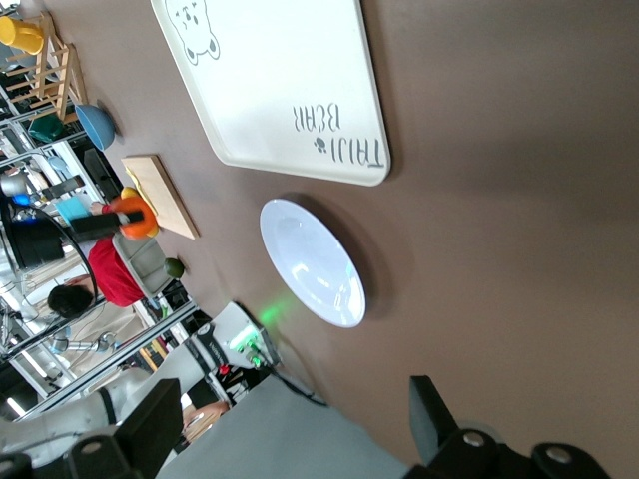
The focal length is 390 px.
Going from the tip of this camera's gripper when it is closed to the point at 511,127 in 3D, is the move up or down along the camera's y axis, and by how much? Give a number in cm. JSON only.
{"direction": "up", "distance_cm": 14.3}

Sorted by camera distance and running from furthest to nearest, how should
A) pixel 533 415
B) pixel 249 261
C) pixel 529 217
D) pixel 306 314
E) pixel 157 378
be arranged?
pixel 157 378 → pixel 249 261 → pixel 306 314 → pixel 533 415 → pixel 529 217

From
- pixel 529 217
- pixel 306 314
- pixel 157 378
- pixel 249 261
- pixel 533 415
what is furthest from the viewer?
pixel 157 378

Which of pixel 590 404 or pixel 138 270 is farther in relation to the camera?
pixel 138 270

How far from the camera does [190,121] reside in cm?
69.5

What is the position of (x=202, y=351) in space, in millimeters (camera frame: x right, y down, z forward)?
(-318, 294, 1022)

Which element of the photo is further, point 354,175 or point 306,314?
point 306,314

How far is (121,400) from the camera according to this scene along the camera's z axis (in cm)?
96.2

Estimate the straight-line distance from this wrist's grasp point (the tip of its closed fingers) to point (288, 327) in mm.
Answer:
762

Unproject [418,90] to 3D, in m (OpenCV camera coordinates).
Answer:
(0.081, -0.126, 0.321)

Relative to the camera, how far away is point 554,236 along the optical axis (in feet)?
0.982

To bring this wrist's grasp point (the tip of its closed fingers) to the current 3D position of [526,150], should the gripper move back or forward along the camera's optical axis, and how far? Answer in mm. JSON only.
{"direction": "forward", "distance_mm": 117}

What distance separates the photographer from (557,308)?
1.090 ft

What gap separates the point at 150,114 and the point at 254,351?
659mm

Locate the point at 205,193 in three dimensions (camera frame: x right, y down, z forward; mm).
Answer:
(-252, -104, 833)

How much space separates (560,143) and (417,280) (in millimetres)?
231

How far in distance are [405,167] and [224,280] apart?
0.844 m

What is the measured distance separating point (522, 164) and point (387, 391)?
512 millimetres

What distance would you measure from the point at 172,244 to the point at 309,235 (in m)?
0.968

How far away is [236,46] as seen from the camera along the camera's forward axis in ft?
1.528

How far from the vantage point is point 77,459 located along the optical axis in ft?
0.322

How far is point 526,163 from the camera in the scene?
0.286 metres

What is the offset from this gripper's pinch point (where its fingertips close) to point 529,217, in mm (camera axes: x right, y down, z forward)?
(177, -79, 143)

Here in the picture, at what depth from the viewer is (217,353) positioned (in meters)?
1.036

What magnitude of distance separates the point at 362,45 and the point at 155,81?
534 millimetres

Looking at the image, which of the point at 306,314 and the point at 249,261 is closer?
the point at 306,314

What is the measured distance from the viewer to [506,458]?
0.331ft
